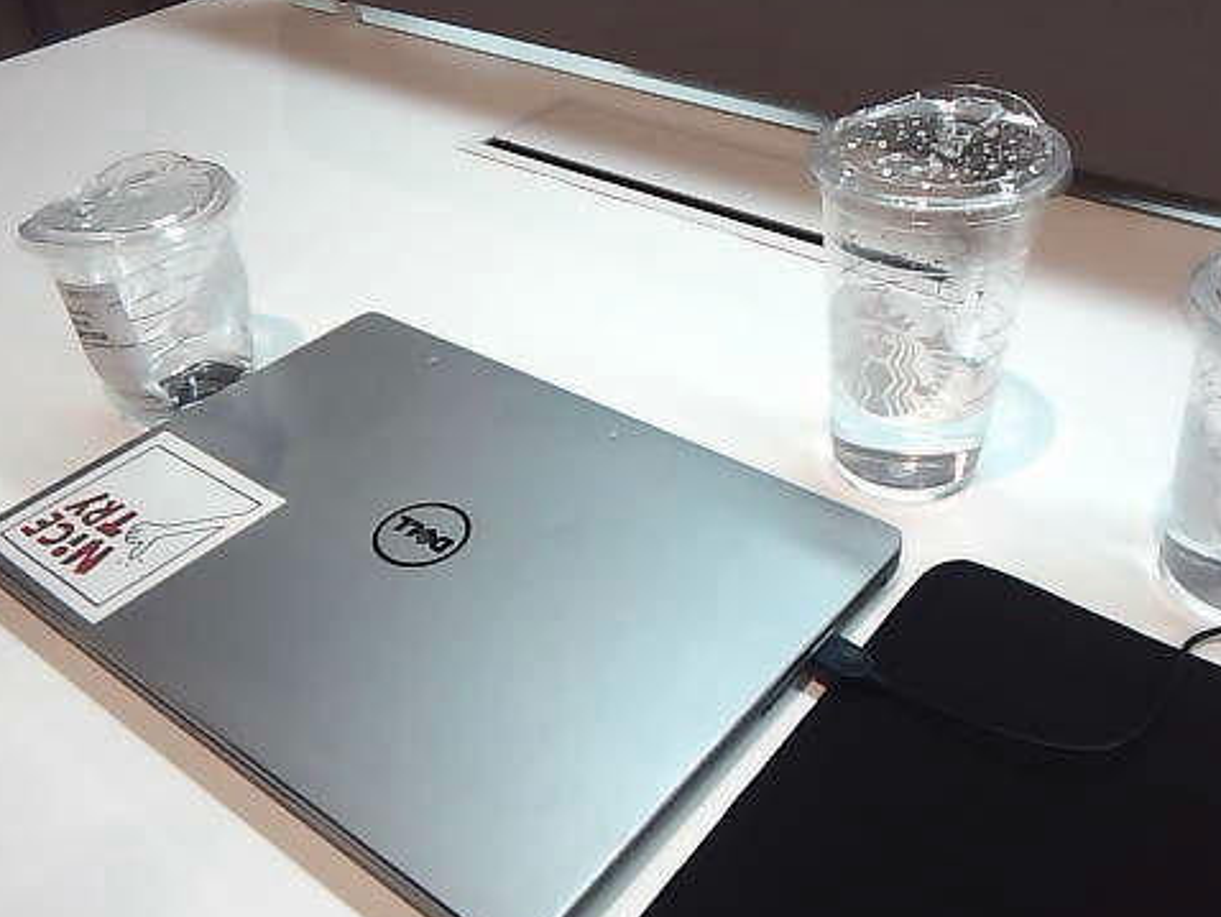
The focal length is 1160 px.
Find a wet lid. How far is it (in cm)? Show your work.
Position in the image: (961, 144)
Endpoints: (816, 146), (1066, 146)
Size in the image = 1066 - 816 = 250 px
Actual size ≈ 9.1 cm
Distance from the camera = focal length × actual size / size in the image = 1160 × 9.1 / 250 = 42.2 cm
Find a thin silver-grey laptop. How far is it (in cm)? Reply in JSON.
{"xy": [463, 604], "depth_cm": 44.0}
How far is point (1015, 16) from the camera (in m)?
0.679
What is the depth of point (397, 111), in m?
0.895
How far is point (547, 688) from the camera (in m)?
0.406
